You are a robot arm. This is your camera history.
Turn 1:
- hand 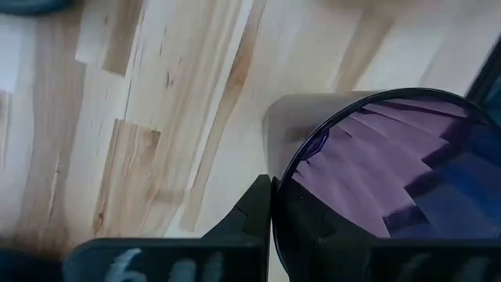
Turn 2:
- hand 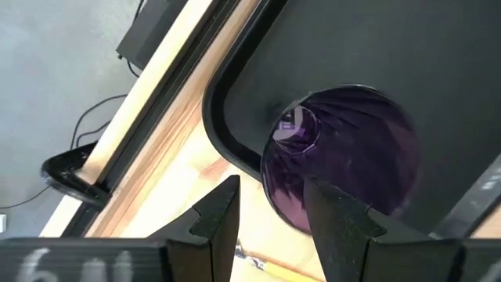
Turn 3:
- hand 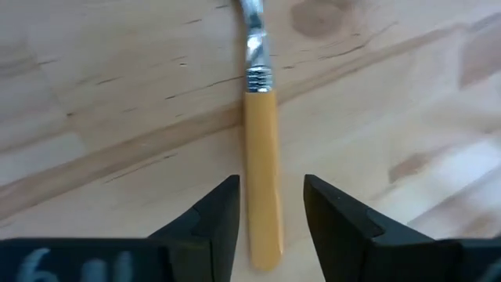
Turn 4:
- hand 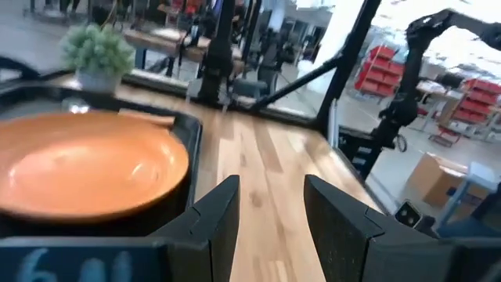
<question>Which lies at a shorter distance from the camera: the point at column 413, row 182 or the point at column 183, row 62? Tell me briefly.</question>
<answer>the point at column 183, row 62</answer>
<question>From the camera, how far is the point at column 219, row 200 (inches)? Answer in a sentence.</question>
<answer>That's 3.1in.</answer>
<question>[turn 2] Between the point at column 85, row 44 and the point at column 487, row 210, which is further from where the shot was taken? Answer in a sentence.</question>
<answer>The point at column 85, row 44 is the more distant one.</answer>
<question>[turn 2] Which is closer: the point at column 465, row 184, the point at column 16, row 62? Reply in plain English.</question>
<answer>The point at column 465, row 184, by the look of it.</answer>
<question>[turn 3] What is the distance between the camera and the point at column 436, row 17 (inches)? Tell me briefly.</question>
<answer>Close to 5.6in.</answer>
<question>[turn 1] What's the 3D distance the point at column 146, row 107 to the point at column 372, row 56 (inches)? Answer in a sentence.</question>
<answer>It's about 8.8in.</answer>
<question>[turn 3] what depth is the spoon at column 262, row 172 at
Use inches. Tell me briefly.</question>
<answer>Roughly 4.7in from the viewpoint.</answer>
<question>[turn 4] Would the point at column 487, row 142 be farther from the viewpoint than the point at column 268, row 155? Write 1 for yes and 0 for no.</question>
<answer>1</answer>
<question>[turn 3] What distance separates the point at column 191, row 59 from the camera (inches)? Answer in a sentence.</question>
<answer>I'd estimate 3.9in.</answer>
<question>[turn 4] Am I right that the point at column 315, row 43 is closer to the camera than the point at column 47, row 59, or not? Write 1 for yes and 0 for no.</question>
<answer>0</answer>
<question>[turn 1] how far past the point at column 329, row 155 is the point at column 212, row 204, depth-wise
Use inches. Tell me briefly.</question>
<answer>5.5in.</answer>
